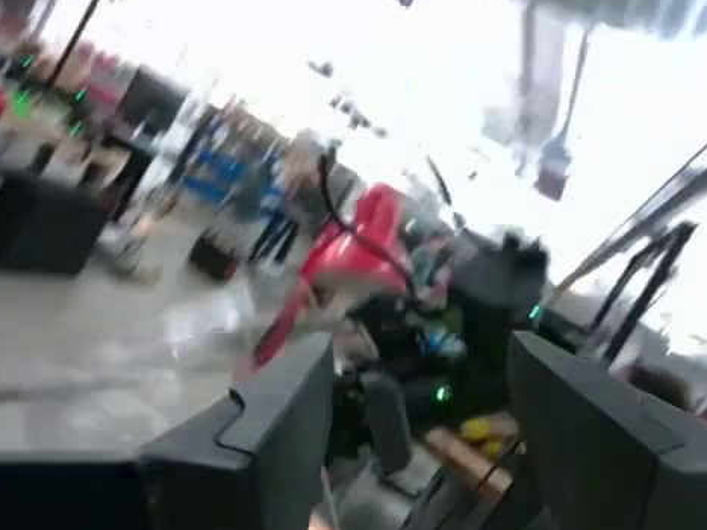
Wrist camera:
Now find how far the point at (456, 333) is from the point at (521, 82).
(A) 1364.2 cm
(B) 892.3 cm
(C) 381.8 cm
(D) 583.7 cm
C
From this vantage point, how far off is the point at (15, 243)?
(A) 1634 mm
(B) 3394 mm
B
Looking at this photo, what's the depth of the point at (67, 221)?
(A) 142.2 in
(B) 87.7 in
A
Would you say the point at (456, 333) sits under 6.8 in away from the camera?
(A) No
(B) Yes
A
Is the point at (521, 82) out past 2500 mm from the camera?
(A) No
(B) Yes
B
